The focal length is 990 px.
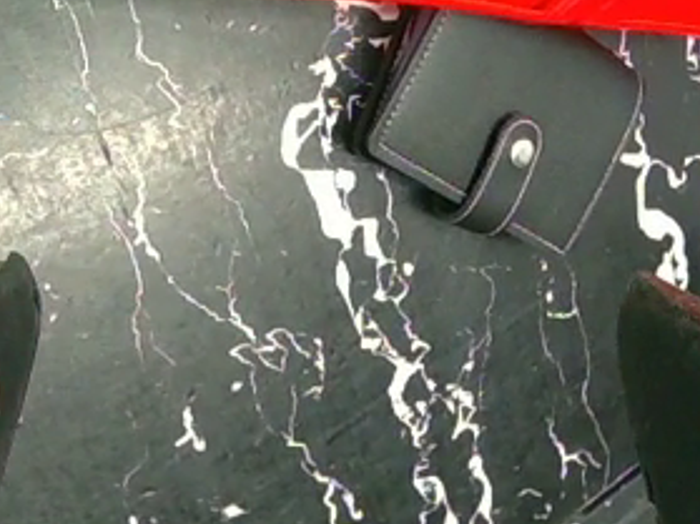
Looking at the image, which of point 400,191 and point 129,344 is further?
point 400,191

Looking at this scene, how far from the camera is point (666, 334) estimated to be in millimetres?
130

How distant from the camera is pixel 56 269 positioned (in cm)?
27.0

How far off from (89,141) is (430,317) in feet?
0.467

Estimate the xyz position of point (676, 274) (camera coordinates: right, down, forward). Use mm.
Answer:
(140, 5, 428)

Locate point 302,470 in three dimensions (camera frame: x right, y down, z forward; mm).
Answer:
(-16, 69, 337)

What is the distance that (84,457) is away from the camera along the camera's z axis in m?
0.290

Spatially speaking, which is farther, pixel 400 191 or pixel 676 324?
pixel 400 191

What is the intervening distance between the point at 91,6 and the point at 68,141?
0.037 metres

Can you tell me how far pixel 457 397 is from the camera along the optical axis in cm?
37.1

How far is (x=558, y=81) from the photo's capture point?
33.2 cm

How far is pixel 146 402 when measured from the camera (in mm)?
297

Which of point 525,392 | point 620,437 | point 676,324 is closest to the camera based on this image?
point 676,324

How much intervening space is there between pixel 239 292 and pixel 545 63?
0.416ft

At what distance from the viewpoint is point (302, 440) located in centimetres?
33.4

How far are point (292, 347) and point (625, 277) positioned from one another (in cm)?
16.0

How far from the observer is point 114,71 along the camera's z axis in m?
0.264
